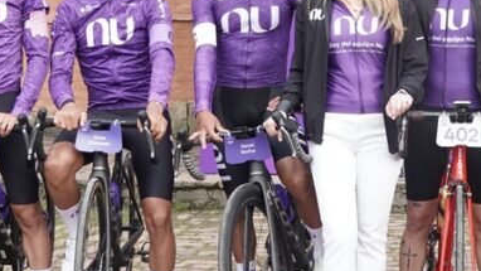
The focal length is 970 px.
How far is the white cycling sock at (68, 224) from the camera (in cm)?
385.0
